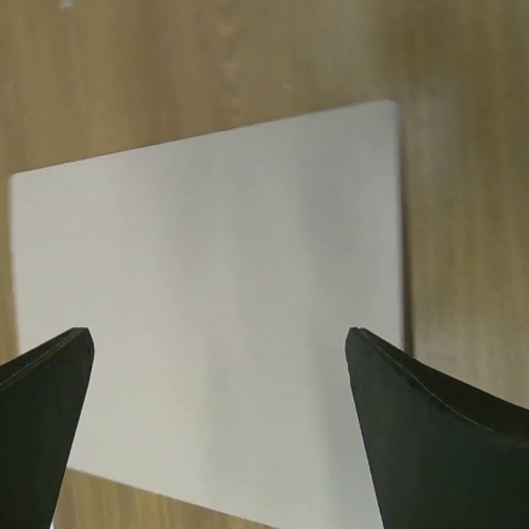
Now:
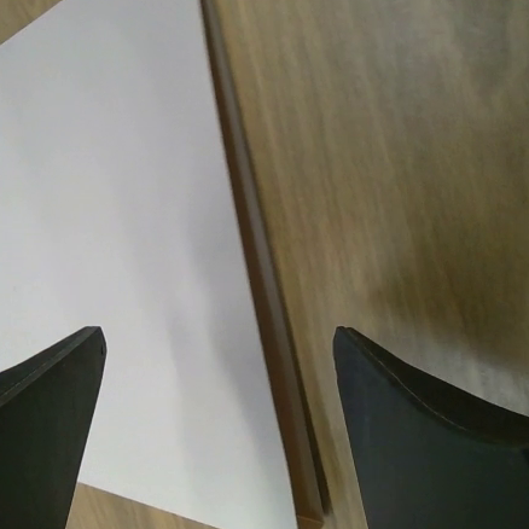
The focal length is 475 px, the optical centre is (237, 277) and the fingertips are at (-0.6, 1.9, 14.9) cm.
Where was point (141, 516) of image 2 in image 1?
[218, 526]
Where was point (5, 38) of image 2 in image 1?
[199, 133]
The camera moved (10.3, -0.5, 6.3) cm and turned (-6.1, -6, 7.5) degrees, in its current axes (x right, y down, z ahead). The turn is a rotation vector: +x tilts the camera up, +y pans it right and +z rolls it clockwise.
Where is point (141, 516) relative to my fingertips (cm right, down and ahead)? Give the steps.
In image 1: (218, 526)
Lens distortion: small
Without the rotation = (218, 526) rotated by (6.1, 6, -7.5) degrees = (296, 463)
Parallax in x = 296 − 141 = 155 px
Pixels from centre = 296 − 237 = 59 px
Depth = (focal length × move right − pixels from centre × move ahead) / parallax = (475 × 10.3 − 59 × 6.3) / 155 = (4892.5 − 371.7) / 155 = 4520.8 / 155 = 29.2 cm
Right of the camera = (x − centre x) × depth / focal length = (141 − 237) × 29.2 / 475 = -5.9 cm
Down from the camera = (y − centre y) × depth / focal length = (516 − 277) × 29.2 / 475 = 14.7 cm
From the fingertips = (right, down, depth) − fingertips = (-5.9, 14.7, 29.2) − (-0.6, 1.9, 14.9) = (-5.3, 12.8, 14.3) cm
Between the fingers? no
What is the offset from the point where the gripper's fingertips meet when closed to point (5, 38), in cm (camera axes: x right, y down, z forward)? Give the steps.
In image 1: (199, 133)
Lens distortion: small
Without the rotation = (199, 133) rotated by (6.1, 6, -7.5) degrees = (226, 80)
Parallax in x = 226 − 5 = 221 px
Pixels from centre = 226 − 237 = -11 px
Depth = (focal length × move right − pixels from centre × move ahead) / parallax = (475 × 10.3 − (-11) × 6.3) / 221 = (4892.5 − (-69.3)) / 221 = 4961.8 / 221 = 22.5 cm
Right of the camera ≈ -11.1 cm
Down from the camera ≈ -11.6 cm
From the fingertips = (right, down, depth) − fingertips = (-11.1, -11.6, 22.5) − (-0.6, 1.9, 14.9) = (-10.5, -13.5, 7.6) cm
Between the fingers? no
